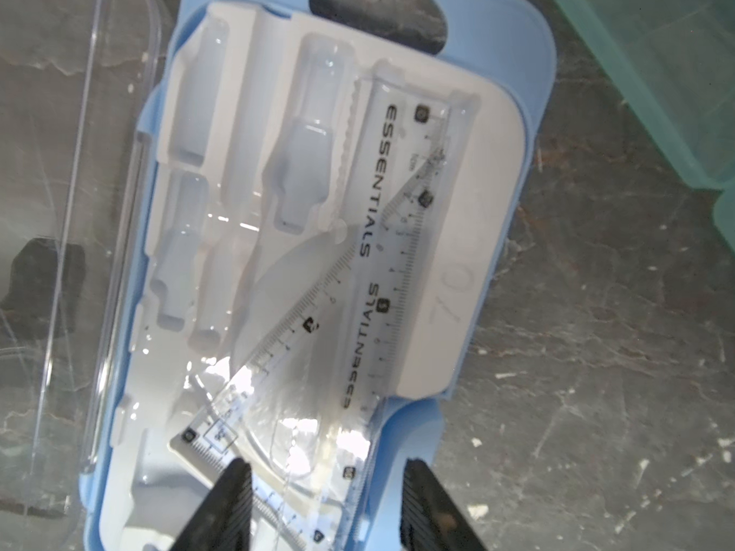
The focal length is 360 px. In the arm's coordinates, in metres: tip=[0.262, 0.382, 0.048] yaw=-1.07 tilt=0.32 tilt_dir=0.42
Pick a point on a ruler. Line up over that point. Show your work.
Ruler: pixel (310, 461)
Where the gripper would land: (333, 434)
Gap right in the image ≈ -0.007 m
Gap up in the image ≈ -0.010 m
Image right, in the arm's axes = (cos(yaw), sin(yaw)) = (cos(-1.07), sin(-1.07)) = (0.480, -0.877)
Image up, in the arm's axes = (-sin(yaw), cos(yaw)) = (0.877, 0.480)
Move = gap right × image right + gap up × image up = -0.007 × (0.480, -0.877) + (-0.010) × (0.877, 0.480) = (-0.012, 0.001) m
Goal = tip + move = (0.262, 0.382) + (-0.012, 0.001) = (0.250, 0.383) m
Length of the move = √((-0.012)² + 0.001²) = 0.012 m
Lined up before moving (within 0.02 m)? 0.012 < 0.02, so yes
